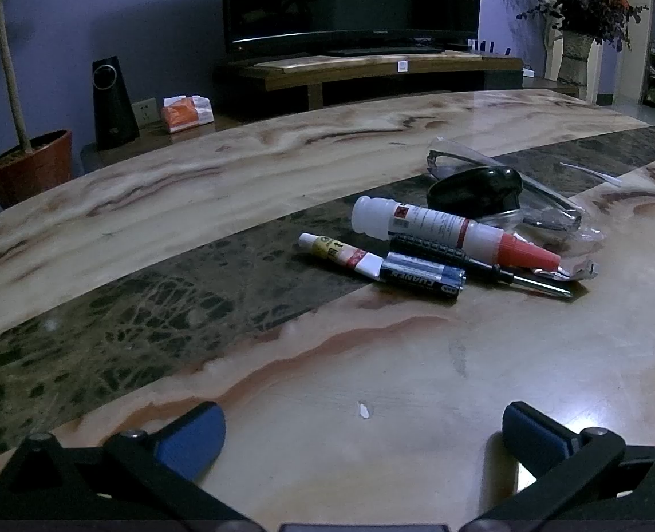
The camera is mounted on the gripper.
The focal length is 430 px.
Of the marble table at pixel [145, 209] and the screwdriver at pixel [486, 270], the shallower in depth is the screwdriver.
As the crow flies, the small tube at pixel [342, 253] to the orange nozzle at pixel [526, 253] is 10.4 cm.
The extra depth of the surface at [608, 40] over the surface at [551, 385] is 152.7 cm.
